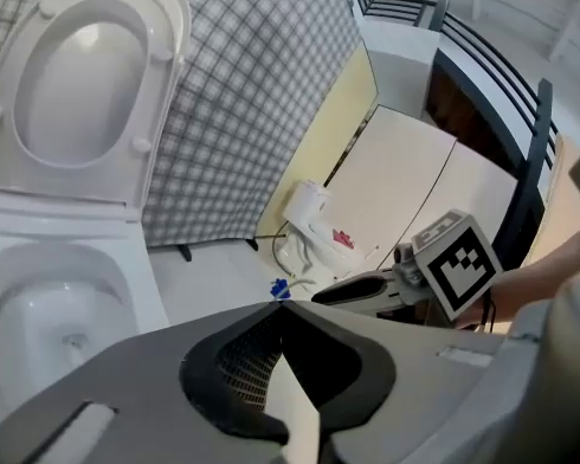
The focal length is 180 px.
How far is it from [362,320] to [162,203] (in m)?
0.804

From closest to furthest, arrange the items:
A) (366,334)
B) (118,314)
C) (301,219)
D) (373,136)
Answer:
1. (366,334)
2. (118,314)
3. (301,219)
4. (373,136)

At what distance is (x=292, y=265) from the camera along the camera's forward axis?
138.8 centimetres

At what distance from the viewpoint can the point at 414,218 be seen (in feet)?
5.013

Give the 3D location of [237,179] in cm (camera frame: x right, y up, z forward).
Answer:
(-27.1, 27.0, 87.0)

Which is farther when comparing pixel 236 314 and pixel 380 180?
pixel 380 180

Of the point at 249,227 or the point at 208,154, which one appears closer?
the point at 208,154

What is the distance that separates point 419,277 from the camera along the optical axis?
0.156 meters

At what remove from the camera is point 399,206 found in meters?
1.586

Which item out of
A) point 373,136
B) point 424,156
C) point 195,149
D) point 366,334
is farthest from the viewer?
point 373,136

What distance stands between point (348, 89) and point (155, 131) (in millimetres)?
1339

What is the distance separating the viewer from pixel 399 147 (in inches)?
60.03

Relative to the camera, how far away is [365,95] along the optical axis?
122.5cm

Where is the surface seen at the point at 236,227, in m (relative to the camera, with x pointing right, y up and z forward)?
(-0.349, 0.023, 1.134)

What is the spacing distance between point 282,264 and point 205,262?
0.604 metres

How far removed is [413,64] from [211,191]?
2.462 m

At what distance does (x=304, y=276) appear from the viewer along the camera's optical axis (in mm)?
1358

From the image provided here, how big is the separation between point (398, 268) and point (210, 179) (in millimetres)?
786

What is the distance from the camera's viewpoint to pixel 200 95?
0.464 metres

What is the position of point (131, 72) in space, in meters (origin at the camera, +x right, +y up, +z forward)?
(-0.312, 0.309, 0.190)

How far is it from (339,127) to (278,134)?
675 millimetres

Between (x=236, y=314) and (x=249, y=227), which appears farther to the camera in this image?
(x=249, y=227)

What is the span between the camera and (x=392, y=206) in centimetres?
161.2
